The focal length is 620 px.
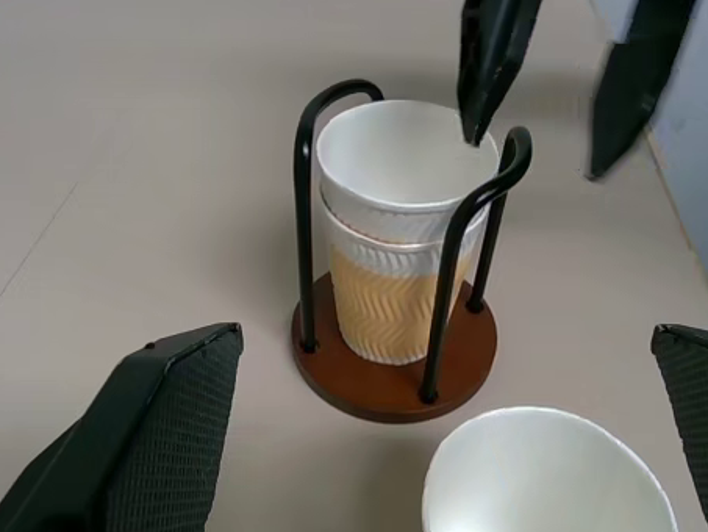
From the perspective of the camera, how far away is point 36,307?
0.33 meters

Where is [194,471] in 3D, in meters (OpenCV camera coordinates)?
(-0.021, 0.027, 0.081)

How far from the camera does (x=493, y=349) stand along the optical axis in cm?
30.3

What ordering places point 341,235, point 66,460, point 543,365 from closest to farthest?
1. point 66,460
2. point 341,235
3. point 543,365

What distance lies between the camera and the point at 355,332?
0.28 m

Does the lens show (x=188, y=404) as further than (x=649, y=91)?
No

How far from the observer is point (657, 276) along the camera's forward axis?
0.35 m

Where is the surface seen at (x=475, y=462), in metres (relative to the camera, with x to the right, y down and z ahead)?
(0.042, 0.067, 0.204)

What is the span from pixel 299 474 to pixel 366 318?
7.5 cm

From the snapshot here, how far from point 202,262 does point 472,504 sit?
0.21 meters

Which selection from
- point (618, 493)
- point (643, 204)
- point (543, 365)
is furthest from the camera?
point (643, 204)

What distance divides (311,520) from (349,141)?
160 millimetres

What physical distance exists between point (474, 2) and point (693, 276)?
0.24 meters

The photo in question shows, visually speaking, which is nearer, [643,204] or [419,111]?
[419,111]

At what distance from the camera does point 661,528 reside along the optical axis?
16.7 cm

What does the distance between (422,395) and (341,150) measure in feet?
0.37

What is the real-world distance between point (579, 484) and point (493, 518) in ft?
0.14

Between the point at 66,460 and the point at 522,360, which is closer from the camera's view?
the point at 66,460

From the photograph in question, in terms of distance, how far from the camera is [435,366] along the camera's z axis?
262mm

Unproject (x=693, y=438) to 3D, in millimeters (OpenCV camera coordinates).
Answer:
(51, 26, 89)

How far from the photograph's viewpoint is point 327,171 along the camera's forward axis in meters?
0.23

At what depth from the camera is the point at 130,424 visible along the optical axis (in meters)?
0.07

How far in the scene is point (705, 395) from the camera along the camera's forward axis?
0.279 ft
